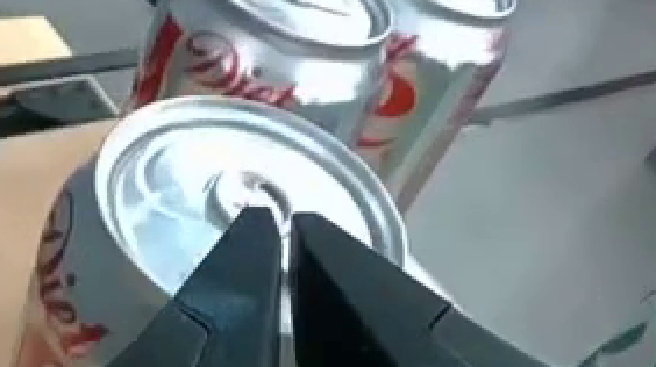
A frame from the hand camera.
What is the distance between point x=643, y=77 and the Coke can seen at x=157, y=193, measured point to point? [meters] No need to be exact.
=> Close to 3.49 meters.
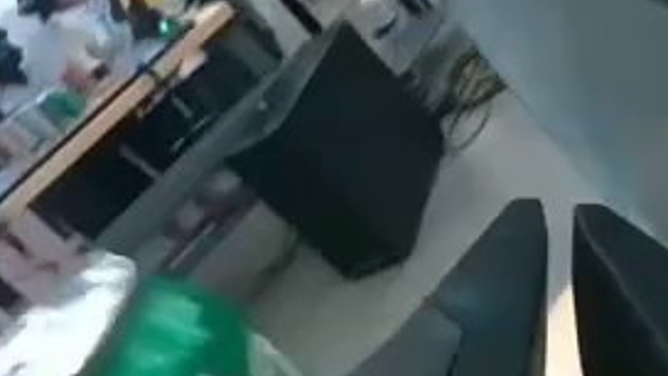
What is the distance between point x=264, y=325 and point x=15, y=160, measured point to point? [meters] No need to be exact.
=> Close to 0.90 meters.
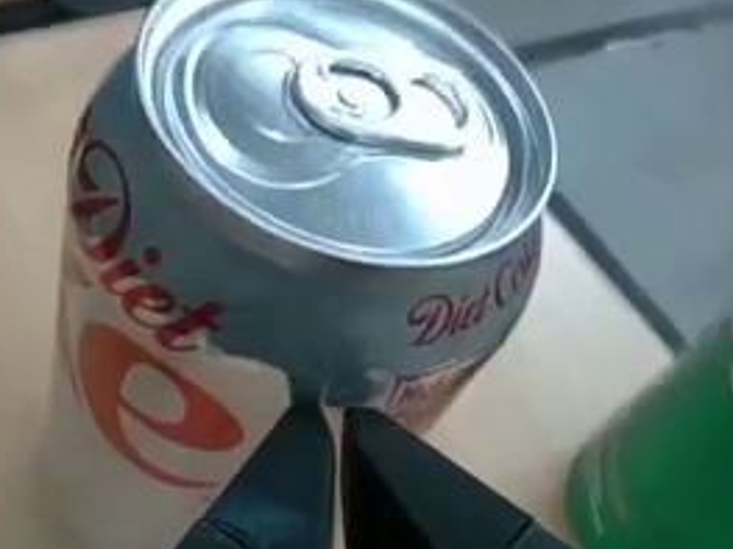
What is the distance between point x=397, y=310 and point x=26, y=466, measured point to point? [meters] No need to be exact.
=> Close to 0.12 meters.
